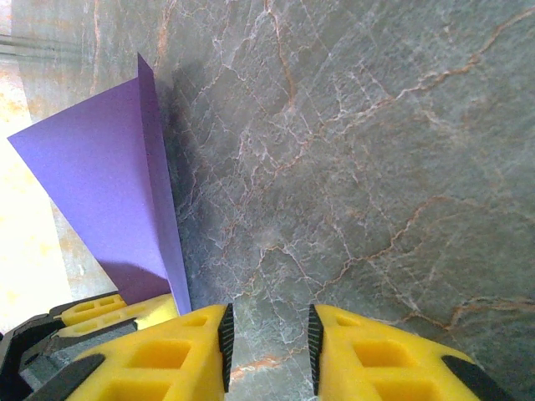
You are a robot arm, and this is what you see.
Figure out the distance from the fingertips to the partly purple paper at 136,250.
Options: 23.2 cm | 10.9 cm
10.9 cm
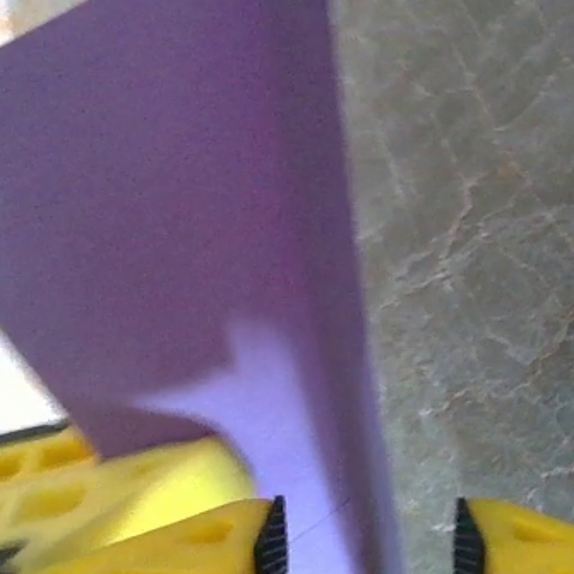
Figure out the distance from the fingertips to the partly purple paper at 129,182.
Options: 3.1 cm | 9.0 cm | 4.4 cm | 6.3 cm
6.3 cm
